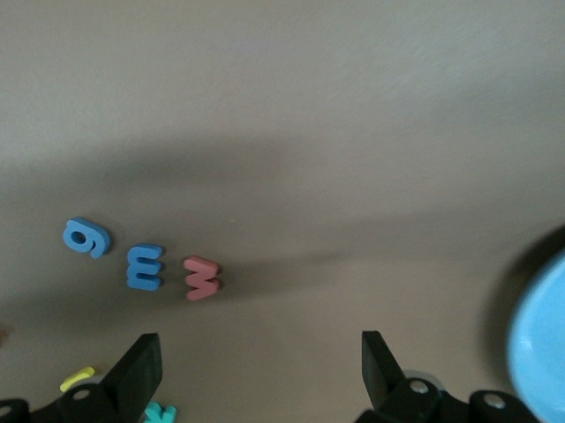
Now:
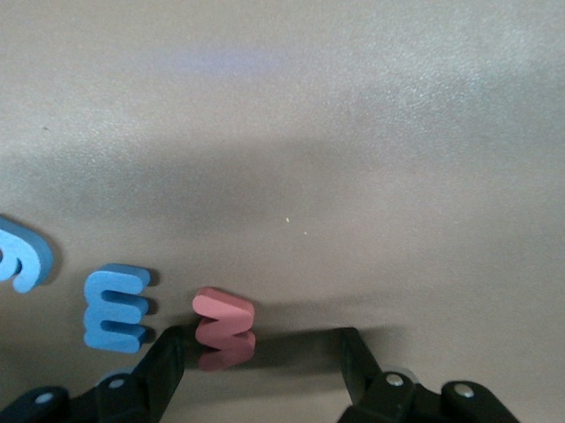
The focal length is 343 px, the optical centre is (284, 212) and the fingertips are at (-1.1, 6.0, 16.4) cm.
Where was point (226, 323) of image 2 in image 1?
[201, 274]
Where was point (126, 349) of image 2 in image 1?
[149, 288]
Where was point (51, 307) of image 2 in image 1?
[109, 266]
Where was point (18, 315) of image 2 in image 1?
[93, 270]
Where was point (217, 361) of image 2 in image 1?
[197, 294]
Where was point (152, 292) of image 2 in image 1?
[163, 258]
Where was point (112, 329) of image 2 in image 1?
[142, 277]
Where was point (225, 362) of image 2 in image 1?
[201, 295]
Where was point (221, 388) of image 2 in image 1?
[201, 304]
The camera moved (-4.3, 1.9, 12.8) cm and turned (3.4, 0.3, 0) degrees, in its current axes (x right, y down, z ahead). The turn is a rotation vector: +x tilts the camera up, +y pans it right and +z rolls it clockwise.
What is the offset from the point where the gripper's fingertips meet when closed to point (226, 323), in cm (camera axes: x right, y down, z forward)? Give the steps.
Same point in image 1: (201, 274)
Lens distortion: small
Corrected for the turn = (201, 274) rotated by (-3.4, -0.3, 0) degrees = (198, 295)
Parallax in x = 198 − 226 = -28 px
Pixels from centre = 198 − 284 = -86 px
Depth = (focal length × move right − pixels from centre × move ahead) ÷ parallax = (343 × (-4.3) − (-86) × 12.8) ÷ (-28) = (-1474.9 − (-1100.8)) ÷ (-28) = -374.1 ÷ (-28) = 13.4 cm
Right of the camera = (x − centre x) × depth ÷ focal length = (226 − 284) × 13.4 ÷ 343 = -2.3 cm
Down from the camera = (y − centre y) × depth ÷ focal length = (323 − 212) × 13.4 ÷ 343 = 4.3 cm
From the fingertips = (right, down, depth) − fingertips = (-2.3, 4.3, 13.4) − (-1.1, 6.0, 16.4) = (-1.2, -1.7, -3.0) cm
Between the fingers? no
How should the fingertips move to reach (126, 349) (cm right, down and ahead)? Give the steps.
Same point in image 1: (149, 288)
Lens distortion: small
Corrected for the turn = (149, 288) rotated by (-3.4, -0.3, 0) degrees = (145, 310)
Parallax in y = 310 − 349 = -39 px
Pixels from centre = 310 − 212 = 98 px
Depth = (focal length × move down − pixels from centre × move ahead) ÷ parallax = (343 × 1.9 − 98 × 12.8) ÷ (-39) = (651.7 − 1254.4) ÷ (-39) = -602.7 ÷ (-39) = 15.5 cm
Right of the camera = (x − centre x) × depth ÷ focal length = (126 − 284) × 15.5 ÷ 343 = -7.1 cm
Down from the camera = (y − centre y) × depth ÷ focal length = (349 − 212) × 15.5 ÷ 343 = 6.2 cm
From the fingertips = (right, down, depth) − fingertips = (-7.1, 6.2, 15.5) − (-1.1, 6.0, 16.4) = (-6.0, 0.2, -0.9) cm
Between the fingers? no
